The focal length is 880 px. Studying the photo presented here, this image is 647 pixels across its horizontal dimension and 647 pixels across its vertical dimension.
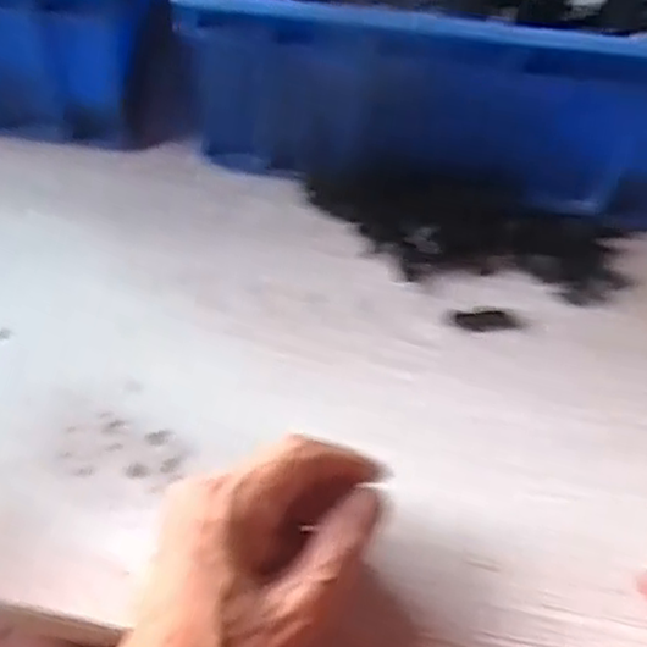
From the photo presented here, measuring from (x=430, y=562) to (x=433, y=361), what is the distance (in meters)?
0.11

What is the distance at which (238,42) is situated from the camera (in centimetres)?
45.7

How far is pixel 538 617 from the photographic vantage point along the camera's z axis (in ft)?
1.37

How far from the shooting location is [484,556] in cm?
42.6

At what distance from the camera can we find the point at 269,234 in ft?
1.69

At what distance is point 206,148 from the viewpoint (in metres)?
0.54

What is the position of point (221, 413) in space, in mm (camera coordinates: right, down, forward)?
(-53, 46, 449)

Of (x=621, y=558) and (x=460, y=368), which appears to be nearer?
(x=621, y=558)

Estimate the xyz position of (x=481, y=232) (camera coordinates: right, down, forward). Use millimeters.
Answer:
(87, -51, 515)

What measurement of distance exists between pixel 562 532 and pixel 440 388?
9.0cm

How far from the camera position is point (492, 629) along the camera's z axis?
1.348ft

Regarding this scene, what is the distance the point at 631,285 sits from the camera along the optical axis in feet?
1.72

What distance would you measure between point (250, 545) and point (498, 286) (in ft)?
0.77

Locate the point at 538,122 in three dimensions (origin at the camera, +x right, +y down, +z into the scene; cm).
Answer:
(10.9, -10.4, 47.6)

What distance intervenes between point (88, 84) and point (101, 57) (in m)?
0.02

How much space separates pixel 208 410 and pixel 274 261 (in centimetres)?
10.1

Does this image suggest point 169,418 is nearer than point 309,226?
Yes

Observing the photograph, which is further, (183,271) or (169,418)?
(183,271)

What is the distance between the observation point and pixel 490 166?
1.641ft

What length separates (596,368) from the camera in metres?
0.49

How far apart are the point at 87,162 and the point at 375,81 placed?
202 mm
